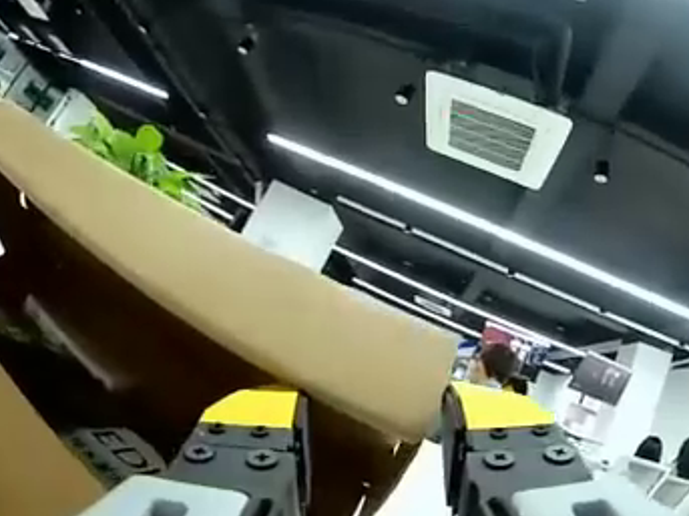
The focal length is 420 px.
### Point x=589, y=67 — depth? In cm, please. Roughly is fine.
About 200 centimetres from the camera.

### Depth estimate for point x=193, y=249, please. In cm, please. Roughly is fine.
Close to 14 centimetres.

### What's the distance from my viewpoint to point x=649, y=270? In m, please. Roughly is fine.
3.44 metres from the camera.

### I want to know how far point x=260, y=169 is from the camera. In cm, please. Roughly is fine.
It's roughly 541 centimetres from the lens.

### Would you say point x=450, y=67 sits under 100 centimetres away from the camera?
no

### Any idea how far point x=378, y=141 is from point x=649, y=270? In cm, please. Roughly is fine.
Straight line: 302 centimetres.

